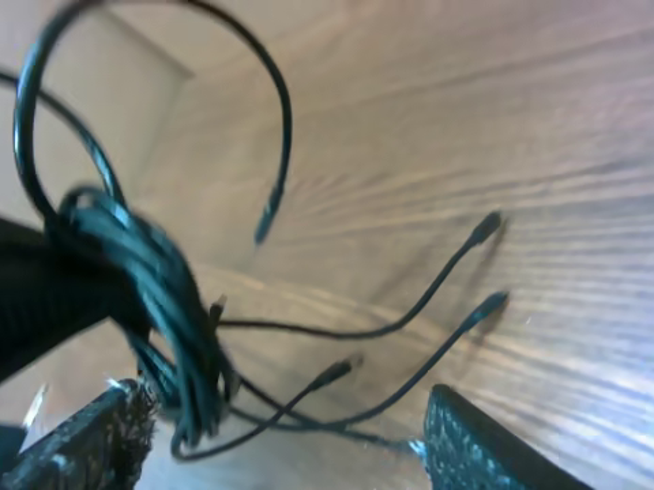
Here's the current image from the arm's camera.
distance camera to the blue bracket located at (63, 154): not in the image
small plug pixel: (488, 227)
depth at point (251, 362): 43 cm
